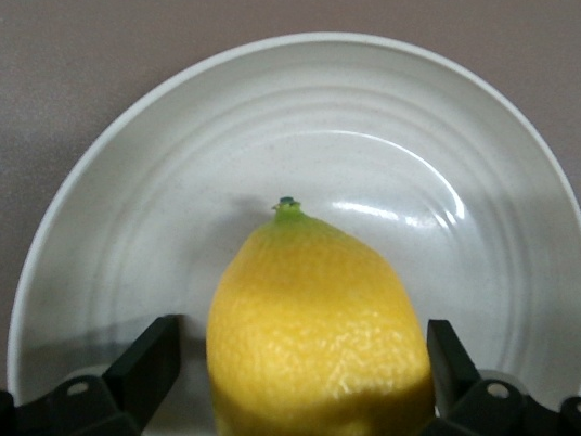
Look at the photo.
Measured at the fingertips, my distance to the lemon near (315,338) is 3 in.
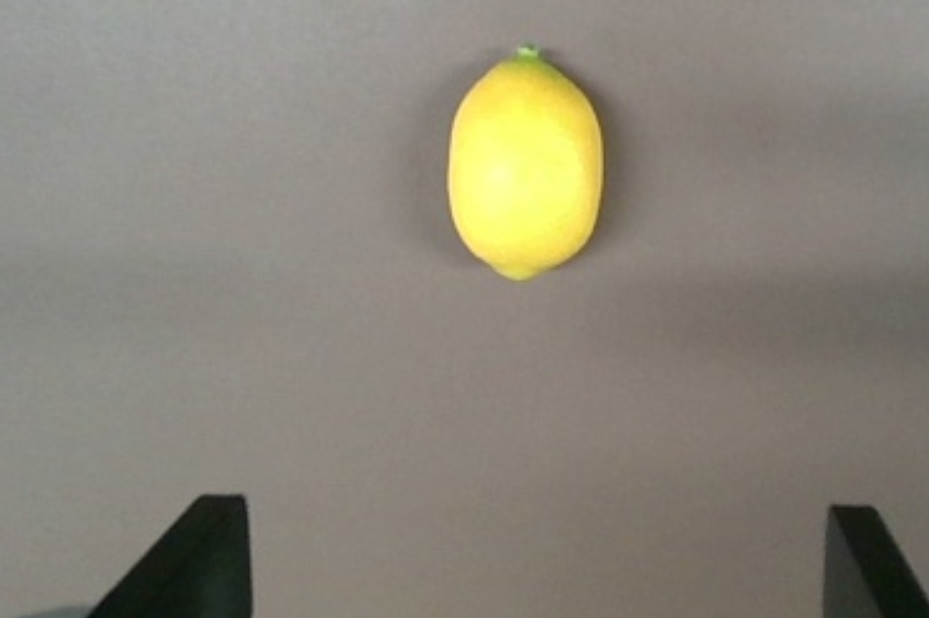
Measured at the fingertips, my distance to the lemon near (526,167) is 9 in.
